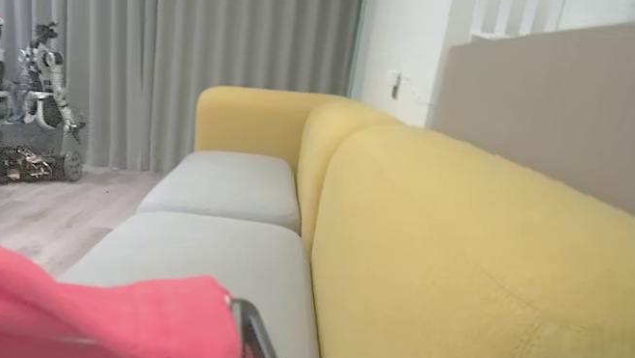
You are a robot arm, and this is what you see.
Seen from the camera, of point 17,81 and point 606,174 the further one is point 17,81.
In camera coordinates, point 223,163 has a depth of 7 feet.
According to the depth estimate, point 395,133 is 4 feet from the camera.
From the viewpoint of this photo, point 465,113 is 5 feet away.
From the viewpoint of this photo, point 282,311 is 3 feet away.
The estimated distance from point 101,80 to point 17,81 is 2 feet.
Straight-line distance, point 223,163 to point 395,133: 4 feet.
